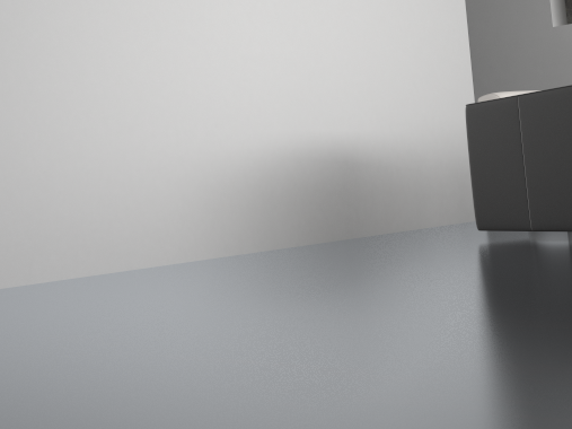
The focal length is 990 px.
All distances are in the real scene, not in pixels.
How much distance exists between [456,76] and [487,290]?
14.2ft

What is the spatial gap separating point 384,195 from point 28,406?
4636 mm

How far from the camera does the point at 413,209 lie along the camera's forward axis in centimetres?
637

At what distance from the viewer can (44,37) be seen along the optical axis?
4.26 m

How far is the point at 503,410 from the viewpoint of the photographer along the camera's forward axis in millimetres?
1367

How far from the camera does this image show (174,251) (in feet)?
15.8

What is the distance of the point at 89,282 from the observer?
4.06 metres

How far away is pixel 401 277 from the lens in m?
3.32

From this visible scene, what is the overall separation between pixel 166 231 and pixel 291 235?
0.91m

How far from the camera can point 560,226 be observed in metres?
4.30

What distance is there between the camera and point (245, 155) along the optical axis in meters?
5.21

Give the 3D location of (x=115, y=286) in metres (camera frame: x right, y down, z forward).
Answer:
(-0.64, 0.26, 3.80)

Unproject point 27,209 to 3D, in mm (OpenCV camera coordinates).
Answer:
(-1079, -24, 4183)

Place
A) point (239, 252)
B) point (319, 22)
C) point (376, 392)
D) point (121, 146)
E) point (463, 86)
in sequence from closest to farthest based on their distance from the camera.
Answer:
point (376, 392), point (121, 146), point (239, 252), point (319, 22), point (463, 86)

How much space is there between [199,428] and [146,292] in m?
2.07

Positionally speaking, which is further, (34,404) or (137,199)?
(137,199)

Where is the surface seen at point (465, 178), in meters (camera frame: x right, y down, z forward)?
(1.24, -0.25, 6.88)

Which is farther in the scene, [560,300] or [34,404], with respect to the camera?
[560,300]

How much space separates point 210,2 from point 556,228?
6.77 feet

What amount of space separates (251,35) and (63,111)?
1328mm

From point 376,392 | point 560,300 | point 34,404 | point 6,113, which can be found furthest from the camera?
point 6,113

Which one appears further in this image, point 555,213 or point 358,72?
point 358,72

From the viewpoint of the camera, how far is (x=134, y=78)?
15.2ft
